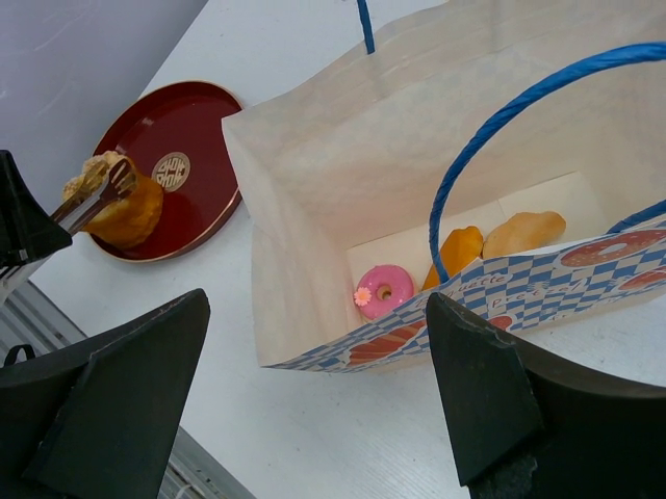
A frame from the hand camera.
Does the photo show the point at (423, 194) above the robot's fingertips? Yes.
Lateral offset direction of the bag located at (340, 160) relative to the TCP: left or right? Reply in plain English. The bag located at (340, 160)? right.
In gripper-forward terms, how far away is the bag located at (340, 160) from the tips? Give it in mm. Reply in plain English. 179 mm from the fingertips.
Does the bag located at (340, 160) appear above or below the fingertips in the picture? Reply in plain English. The bag located at (340, 160) appears above the fingertips in the picture.
